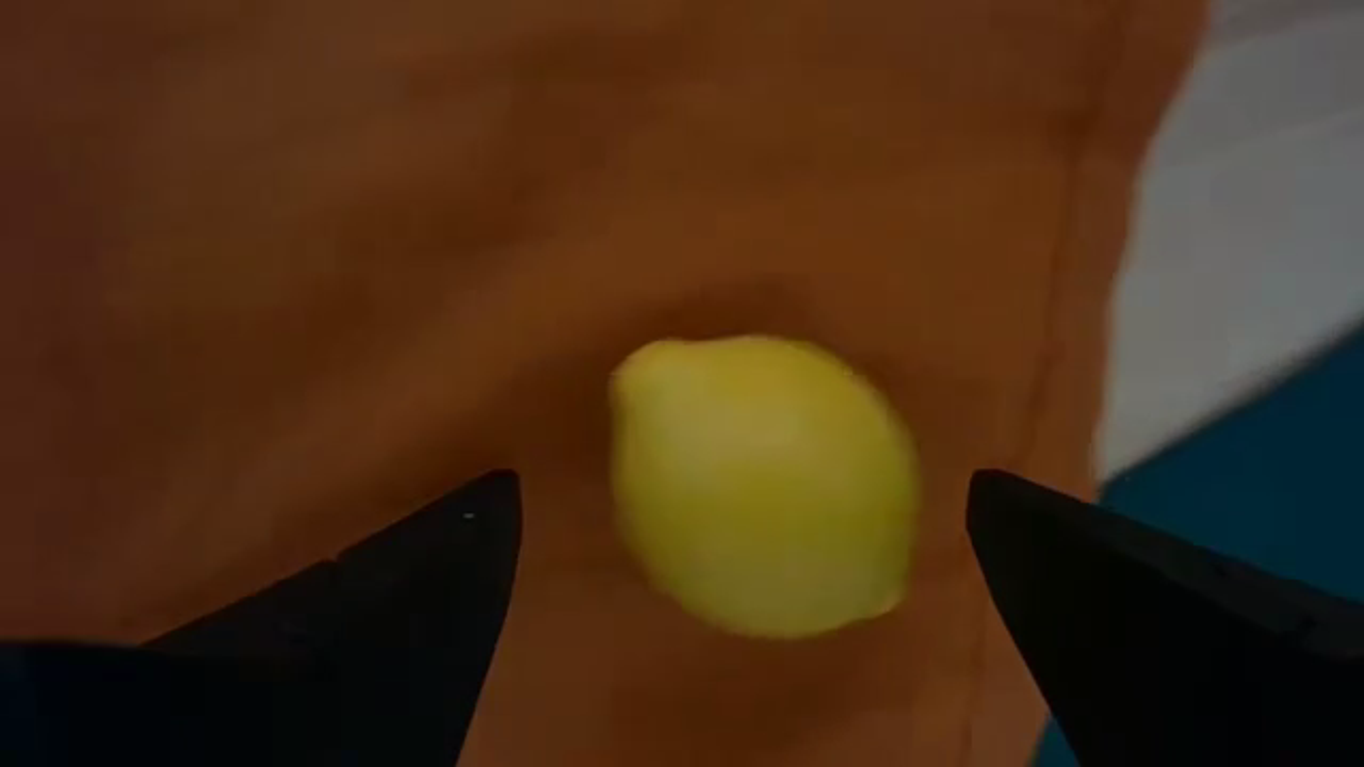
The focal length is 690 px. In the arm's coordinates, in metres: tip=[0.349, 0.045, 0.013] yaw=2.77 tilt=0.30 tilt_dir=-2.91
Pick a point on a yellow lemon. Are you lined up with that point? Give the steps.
Yellow lemon: at (761, 480)
Where the gripper would land: (750, 510)
Gap right in the image ≈ -0.002 m
Gap up in the image ≈ 0.009 m
Image right, in the arm's axes = (cos(yaw), sin(yaw)) = (cos(2.77), sin(2.77)) = (-0.932, 0.363)
Image up, in the arm's axes = (-sin(yaw), cos(yaw)) = (-0.363, -0.932)
Move = gap right × image right + gap up × image up = -0.002 × (-0.932, 0.363) + 0.009 × (-0.363, -0.932) = (-0.001, -0.009) m
Target = tip + move = (0.349, 0.045) + (-0.001, -0.009) = (0.348, 0.036) m
Distance to move = √((-0.001)² + (-0.009)²) = 0.009 m
Lined up (within 0.02 m)? 0.009 < 0.02, so yes
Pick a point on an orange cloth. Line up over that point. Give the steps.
Orange cloth: at (320, 254)
Where the gripper would land: (750, 510)
Gap right in the image ≈ -0.062 m
Gap up in the image ≈ 0.040 m
Image right, in the arm's axes = (cos(yaw), sin(yaw)) = (cos(2.77), sin(2.77)) = (-0.932, 0.363)
Image up, in the arm's axes = (-sin(yaw), cos(yaw)) = (-0.363, -0.932)
Move = gap right × image right + gap up × image up = -0.062 × (-0.932, 0.363) + 0.040 × (-0.363, -0.932) = (0.043, -0.060) m
Target = tip + move = (0.349, 0.045) + (0.043, -0.060) = (0.392, -0.015) m
Distance to move = √(0.043² + (-0.060)²) = 0.074 m
Lined up already (within 0.02 m)? 0.074 ≥ 0.02, so no
